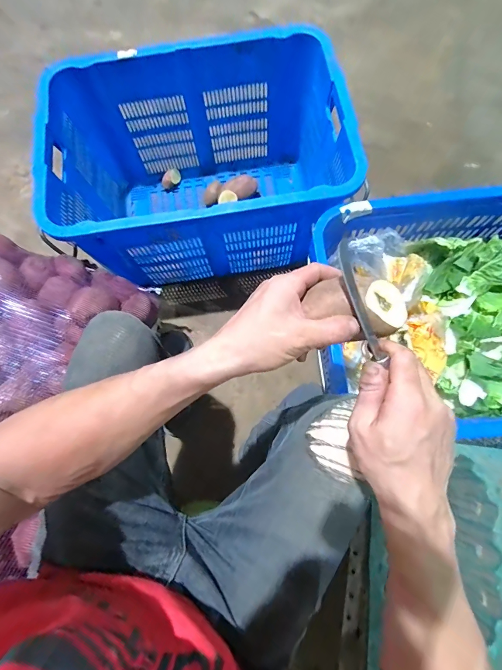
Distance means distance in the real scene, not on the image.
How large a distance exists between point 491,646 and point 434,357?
476 millimetres

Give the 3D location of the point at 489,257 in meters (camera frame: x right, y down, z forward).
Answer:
(0.535, -0.173, 0.735)

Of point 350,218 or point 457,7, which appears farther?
point 457,7

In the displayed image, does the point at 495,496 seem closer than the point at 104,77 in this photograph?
Yes

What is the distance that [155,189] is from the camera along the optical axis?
106.3cm

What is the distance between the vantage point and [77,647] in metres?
0.237

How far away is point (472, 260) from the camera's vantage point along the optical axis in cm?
73.9

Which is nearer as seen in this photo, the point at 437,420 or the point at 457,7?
the point at 437,420

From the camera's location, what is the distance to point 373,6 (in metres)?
1.239

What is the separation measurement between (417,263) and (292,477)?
0.530m

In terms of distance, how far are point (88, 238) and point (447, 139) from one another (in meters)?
1.110

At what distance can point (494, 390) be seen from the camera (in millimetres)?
707

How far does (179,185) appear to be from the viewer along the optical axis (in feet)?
3.516

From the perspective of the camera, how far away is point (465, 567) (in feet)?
1.416

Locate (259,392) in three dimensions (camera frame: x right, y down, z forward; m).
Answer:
(0.025, 0.159, 0.903)

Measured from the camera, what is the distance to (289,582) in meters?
0.380

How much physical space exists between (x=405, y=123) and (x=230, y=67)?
58.8 centimetres

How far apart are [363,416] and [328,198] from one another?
0.523 m

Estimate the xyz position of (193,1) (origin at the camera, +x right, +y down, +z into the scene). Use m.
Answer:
(-0.235, -1.352, 1.331)

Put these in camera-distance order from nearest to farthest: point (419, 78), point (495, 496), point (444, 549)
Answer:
point (444, 549) → point (495, 496) → point (419, 78)

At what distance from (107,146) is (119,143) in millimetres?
38

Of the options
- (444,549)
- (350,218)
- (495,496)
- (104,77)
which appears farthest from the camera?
(104,77)

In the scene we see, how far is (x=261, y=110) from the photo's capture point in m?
0.933
